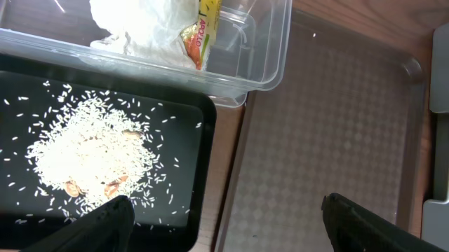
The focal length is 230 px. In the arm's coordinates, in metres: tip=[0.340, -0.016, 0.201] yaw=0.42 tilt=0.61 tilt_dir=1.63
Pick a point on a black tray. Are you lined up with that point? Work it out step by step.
Black tray: at (24, 73)
Going straight down, the gripper lands at: (186, 169)
Error right in the image: about -0.191 m
Error up in the image: about 0.113 m
Image right, in the arm's axes = (cos(yaw), sin(yaw)) = (cos(0.42), sin(0.42)) = (0.913, 0.408)
Image up, in the arm's axes = (-sin(yaw), cos(yaw)) = (-0.408, 0.913)
Move = error right * image right + error up * image up = -0.191 * (0.913, 0.408) + 0.113 * (-0.408, 0.913) = (-0.220, 0.025) m
New position = tip + move = (0.340, -0.016) + (-0.220, 0.025) = (0.120, 0.009) m
Length of the move = sqrt((-0.220)^2 + 0.025^2) = 0.221 m
Lined up (within 0.02 m)? 0.221 >= 0.02, so no
